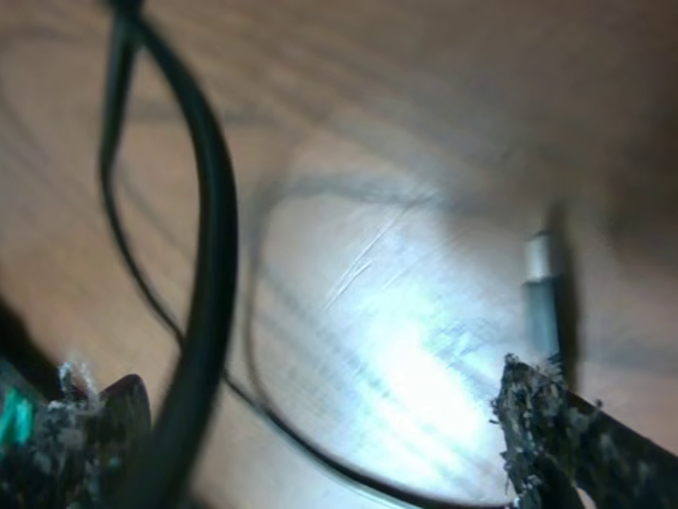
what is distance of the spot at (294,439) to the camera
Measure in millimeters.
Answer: It's 196 mm away.
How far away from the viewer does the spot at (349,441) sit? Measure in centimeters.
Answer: The spot at (349,441) sits about 18.2 cm away.
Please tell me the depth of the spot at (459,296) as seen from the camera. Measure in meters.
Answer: 0.150 m.
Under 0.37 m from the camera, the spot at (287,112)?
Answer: Yes
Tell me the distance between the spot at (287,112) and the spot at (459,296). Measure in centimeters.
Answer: Straight line: 8.9 cm.
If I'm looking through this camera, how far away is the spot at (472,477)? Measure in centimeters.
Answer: 16.0 cm.
